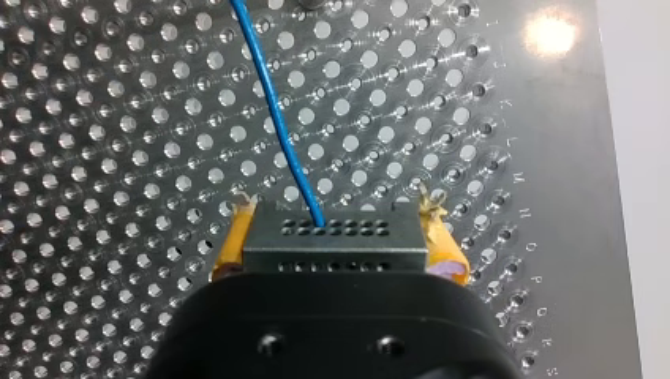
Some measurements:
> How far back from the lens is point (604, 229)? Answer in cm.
roughly 25.9 cm
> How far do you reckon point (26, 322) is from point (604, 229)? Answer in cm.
roughly 36.0 cm
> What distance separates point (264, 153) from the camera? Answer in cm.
roughly 26.8 cm
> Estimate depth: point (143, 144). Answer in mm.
roughly 273 mm
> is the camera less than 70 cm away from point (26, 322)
yes
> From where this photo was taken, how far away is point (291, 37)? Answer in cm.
roughly 25.0 cm
